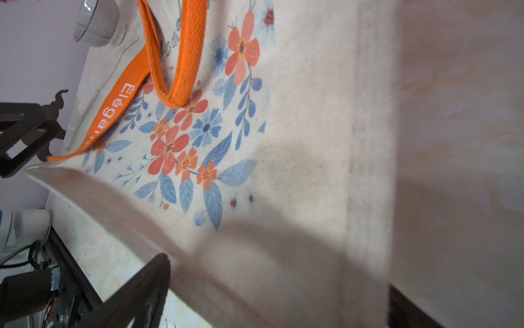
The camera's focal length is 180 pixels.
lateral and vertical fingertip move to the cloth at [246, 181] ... 0.3 in to the left / 0.8 in up
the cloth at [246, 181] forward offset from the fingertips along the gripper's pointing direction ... 1.5 in
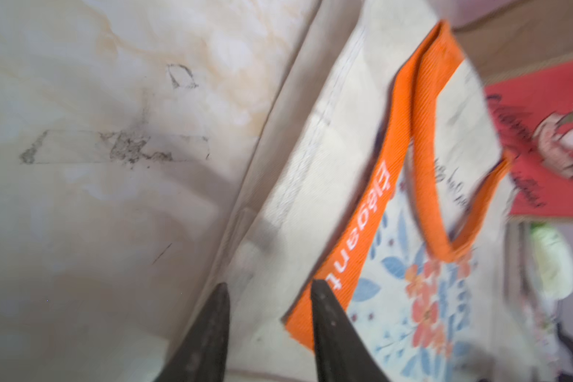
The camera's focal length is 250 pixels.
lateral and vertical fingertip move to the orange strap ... 4.4 in to the right / 2.3 in up
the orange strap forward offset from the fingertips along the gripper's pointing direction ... 4.7 in
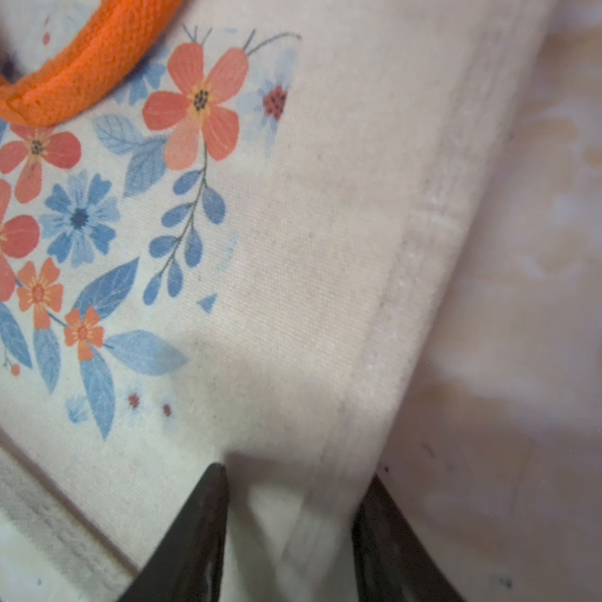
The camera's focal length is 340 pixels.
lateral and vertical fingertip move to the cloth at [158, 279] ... 1.7 in to the left / 1.6 in up
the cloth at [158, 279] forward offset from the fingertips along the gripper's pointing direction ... 1.4 in
